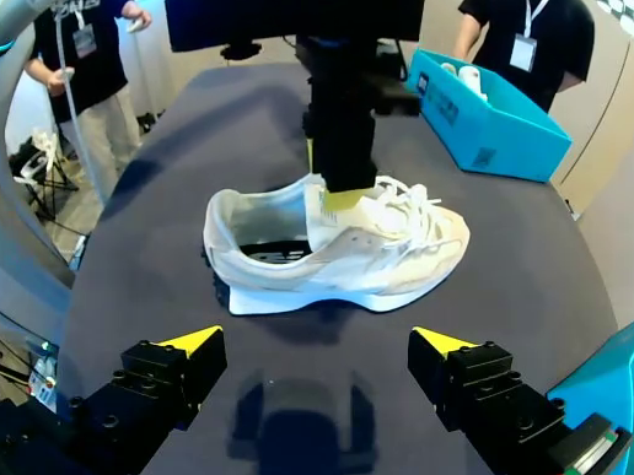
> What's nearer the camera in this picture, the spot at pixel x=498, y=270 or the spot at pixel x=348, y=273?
The nearer one is the spot at pixel x=348, y=273.
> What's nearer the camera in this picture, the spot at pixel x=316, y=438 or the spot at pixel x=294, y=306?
The nearer one is the spot at pixel x=316, y=438.
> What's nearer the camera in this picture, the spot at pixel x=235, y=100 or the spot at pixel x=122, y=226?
The nearer one is the spot at pixel x=122, y=226.
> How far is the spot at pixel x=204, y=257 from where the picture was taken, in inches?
The depth is 11.5 in.
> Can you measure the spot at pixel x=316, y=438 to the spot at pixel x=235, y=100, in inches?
Roughly 25.9 in in a straight line.
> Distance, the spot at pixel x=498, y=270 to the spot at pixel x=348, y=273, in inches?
Somewhere around 9.6 in.
